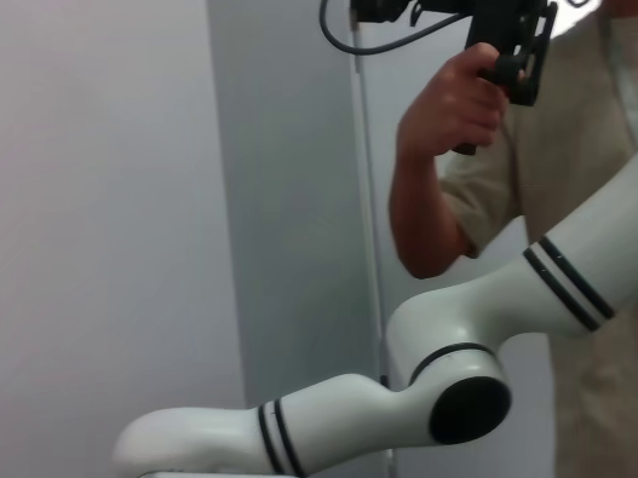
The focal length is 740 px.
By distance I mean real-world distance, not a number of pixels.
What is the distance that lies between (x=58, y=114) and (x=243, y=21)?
656 millimetres

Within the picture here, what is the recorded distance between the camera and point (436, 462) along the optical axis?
55.59 inches

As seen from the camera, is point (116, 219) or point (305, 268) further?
point (305, 268)

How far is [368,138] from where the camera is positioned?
1.265 meters

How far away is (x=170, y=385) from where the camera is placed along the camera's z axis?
753 mm

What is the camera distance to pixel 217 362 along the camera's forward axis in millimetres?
764

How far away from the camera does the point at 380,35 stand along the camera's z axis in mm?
1274

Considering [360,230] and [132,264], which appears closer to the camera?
[132,264]

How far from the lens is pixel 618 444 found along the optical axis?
0.783m

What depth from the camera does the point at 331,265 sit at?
1295 millimetres

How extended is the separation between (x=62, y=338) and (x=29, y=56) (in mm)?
277

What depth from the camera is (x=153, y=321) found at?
0.751 m

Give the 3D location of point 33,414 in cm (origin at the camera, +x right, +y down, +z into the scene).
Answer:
(-27.8, 17.1, 72.4)

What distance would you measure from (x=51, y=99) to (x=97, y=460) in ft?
1.178

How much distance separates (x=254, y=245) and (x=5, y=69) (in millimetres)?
628

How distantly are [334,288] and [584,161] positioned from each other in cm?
59.3

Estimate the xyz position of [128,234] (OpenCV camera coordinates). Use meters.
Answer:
(-0.191, -0.005, 0.748)

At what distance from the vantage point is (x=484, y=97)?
0.651 m

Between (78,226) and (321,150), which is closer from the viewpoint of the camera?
(78,226)

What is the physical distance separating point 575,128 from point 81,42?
0.518 metres

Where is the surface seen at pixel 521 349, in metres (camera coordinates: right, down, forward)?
(0.390, 0.213, 1.416)
